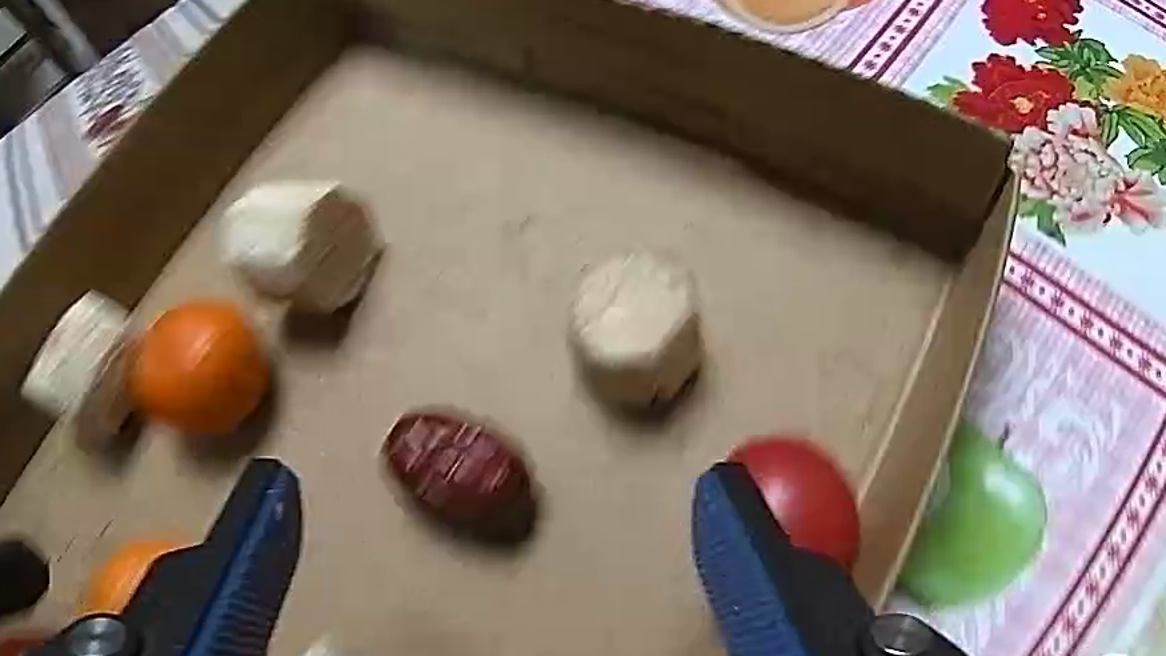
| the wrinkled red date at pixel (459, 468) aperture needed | 2.2 cm |
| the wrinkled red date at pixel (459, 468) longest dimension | 3.3 cm |
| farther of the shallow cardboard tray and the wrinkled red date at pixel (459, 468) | the shallow cardboard tray |
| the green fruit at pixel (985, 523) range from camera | 14.5 cm |
